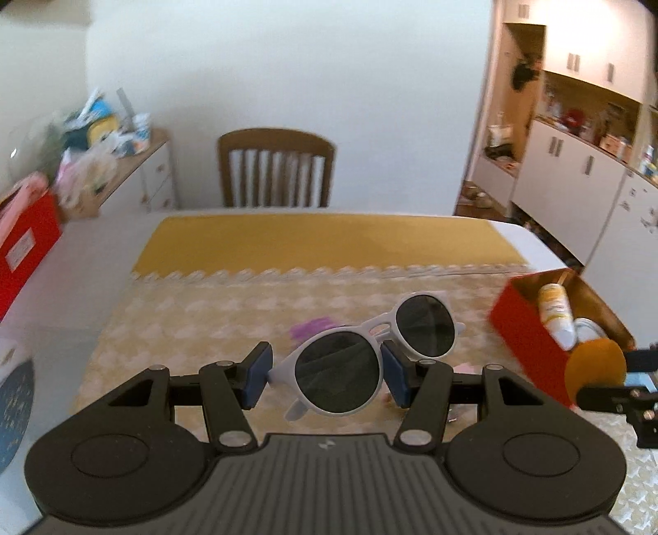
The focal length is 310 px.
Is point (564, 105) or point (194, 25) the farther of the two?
point (564, 105)

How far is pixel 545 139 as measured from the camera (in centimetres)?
177.5

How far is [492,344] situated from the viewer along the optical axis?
338 mm

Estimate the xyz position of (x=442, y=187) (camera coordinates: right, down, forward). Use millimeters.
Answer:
(538, -405, 1313)

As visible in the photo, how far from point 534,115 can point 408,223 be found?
2.357 metres

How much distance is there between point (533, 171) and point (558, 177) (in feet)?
0.936

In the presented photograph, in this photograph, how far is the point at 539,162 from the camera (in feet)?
6.195

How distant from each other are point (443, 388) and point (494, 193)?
9.898 feet

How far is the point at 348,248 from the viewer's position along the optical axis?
0.472 meters

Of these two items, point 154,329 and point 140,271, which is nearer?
point 154,329

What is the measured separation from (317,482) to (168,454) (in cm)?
3.1

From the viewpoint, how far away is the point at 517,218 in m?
2.328

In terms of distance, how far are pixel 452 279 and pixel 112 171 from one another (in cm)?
79.1

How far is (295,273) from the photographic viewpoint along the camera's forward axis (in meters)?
0.415

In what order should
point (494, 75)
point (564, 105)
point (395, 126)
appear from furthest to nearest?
point (494, 75) > point (564, 105) > point (395, 126)

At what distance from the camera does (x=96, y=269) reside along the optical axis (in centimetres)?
38.8

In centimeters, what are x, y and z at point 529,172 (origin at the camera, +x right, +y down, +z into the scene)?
(166.8, -84.1, 202.7)

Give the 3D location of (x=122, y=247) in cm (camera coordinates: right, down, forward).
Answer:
(-34.2, -4.5, 43.6)

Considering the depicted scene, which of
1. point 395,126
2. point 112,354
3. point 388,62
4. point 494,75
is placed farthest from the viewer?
point 494,75

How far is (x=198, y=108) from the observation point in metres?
0.927

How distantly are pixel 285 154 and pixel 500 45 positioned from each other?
2.619 metres

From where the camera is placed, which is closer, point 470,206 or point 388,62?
point 388,62

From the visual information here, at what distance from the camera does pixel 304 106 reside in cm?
100.4
